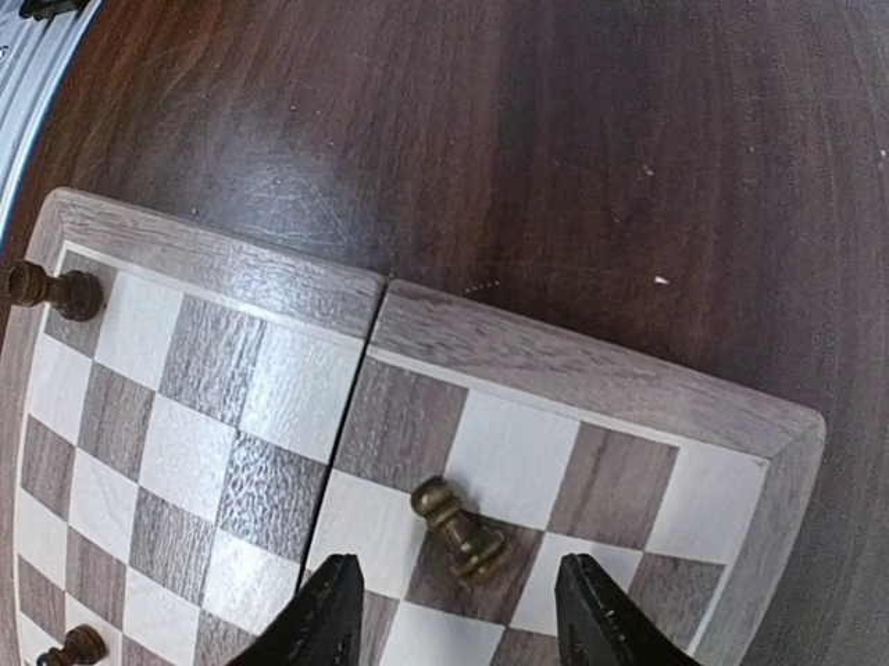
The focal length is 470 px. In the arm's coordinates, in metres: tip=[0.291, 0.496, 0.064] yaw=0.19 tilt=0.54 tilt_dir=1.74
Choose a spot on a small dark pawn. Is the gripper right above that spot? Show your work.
Small dark pawn: at (479, 551)
Where the gripper would land: (458, 565)
Error right in the image ~ 0.005 m
Error up in the image ~ 0.003 m
Image right, in the arm's axes = (cos(yaw), sin(yaw)) = (cos(0.19), sin(0.19)) = (0.982, 0.189)
Image up, in the arm's axes = (-sin(yaw), cos(yaw)) = (-0.189, 0.982)
Move = error right * image right + error up * image up = 0.005 * (0.982, 0.189) + 0.003 * (-0.189, 0.982) = (0.004, 0.004) m
New position = tip + move = (0.291, 0.496) + (0.004, 0.004) = (0.295, 0.500) m
Length of the move = sqrt(0.004**2 + 0.004**2) = 0.006 m
Lined up (within 0.02 m)? 0.006 < 0.02, so yes
